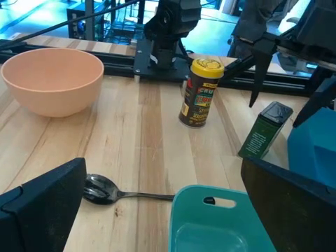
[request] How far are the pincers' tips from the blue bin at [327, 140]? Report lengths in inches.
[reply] Distance is 15.9 in.
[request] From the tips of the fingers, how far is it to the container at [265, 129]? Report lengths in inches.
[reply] I'd put it at 9.6 in.
